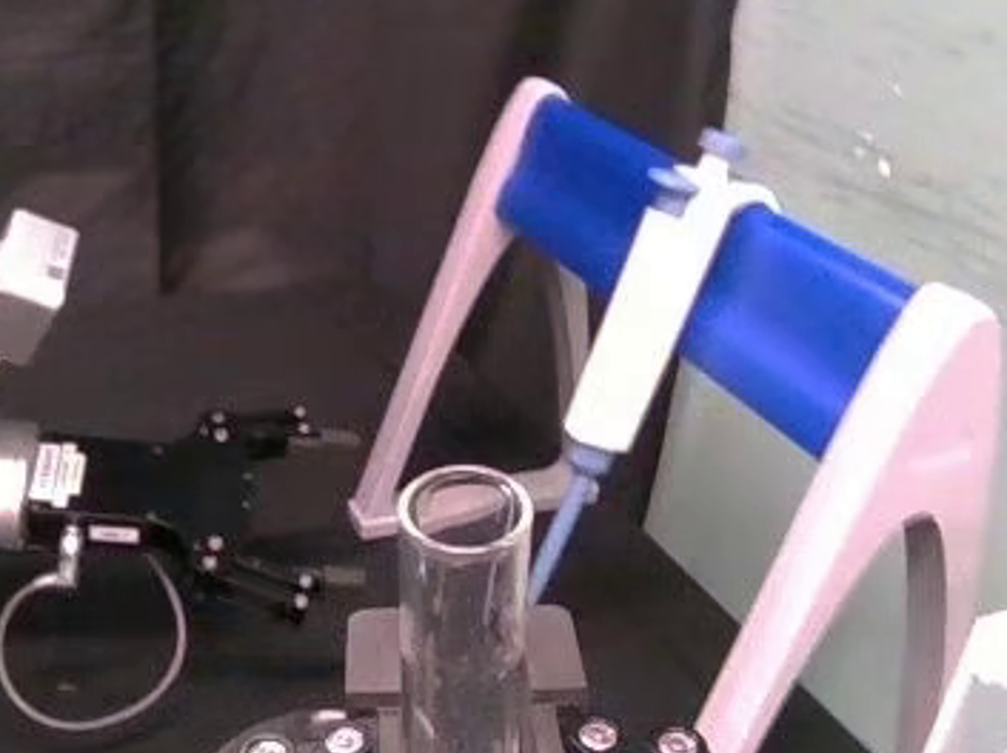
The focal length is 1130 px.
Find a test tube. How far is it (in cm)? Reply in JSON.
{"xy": [463, 511], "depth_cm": 13.6}
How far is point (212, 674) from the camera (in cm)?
55.3
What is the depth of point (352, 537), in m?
0.669
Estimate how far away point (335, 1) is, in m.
0.900
